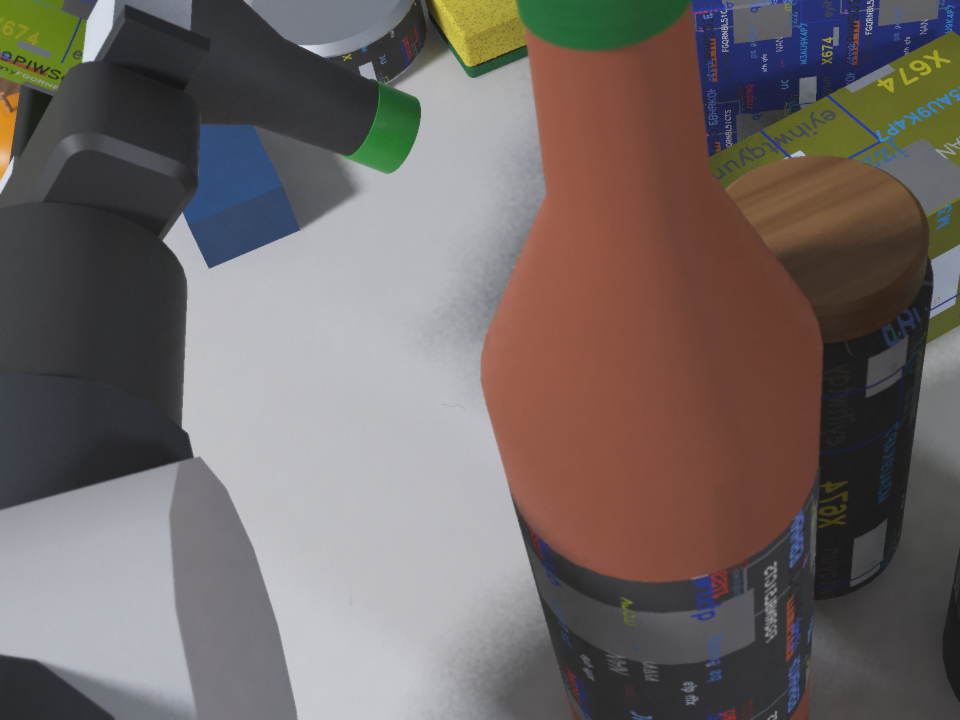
Q: How far away from the viewer does the block @ (x=236, y=195) sit? In inches, please. Leave out the unit.
A: 23.6
Q: I want to know how far the spot at (x=742, y=31) is from the camera. In inches, please. Leave out the unit.
A: 20.8
Q: Find the distance between the spot at (x=674, y=679) and the camera. In inches, please. Leave out the unit.
A: 13.8
Q: how far away is the spot at (x=763, y=151) from the camera in this shot
In inches, please. Leave out the unit.
A: 19.5
Q: Judging from the image, how far is the spot at (x=763, y=151) from the block @ (x=236, y=195)? In inches, please. Leave out the unit.
A: 9.1
Q: Does the spot at (x=391, y=51) appear closer to the camera than the spot at (x=764, y=3) in this picture?
A: Nope.
Q: nearer the camera? the spot at (x=925, y=393) or the spot at (x=209, y=220)
A: spot at (x=925, y=393)
Q: How long would a straight line from the spot at (x=674, y=679) to the spot at (x=925, y=393) be? In inches, please. Leave out the unit.
A: 8.2
